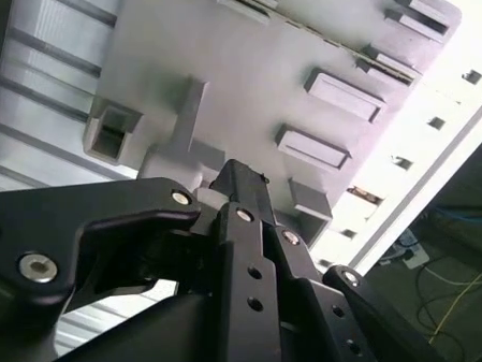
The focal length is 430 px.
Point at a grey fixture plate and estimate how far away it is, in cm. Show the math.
Location: (175, 35)
Edge pixels: (117, 23), (401, 106)
Size in pixels = sqrt((401 - 117)^2 + (106 - 23)^2) = 296 px
True size ≈ 21.7 cm
Distance from the camera = focal length * true size / size in pixels = 430 * 21.7 / 296 = 31.5 cm
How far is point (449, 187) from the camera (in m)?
1.234
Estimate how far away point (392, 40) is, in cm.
29.4
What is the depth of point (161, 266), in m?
0.117
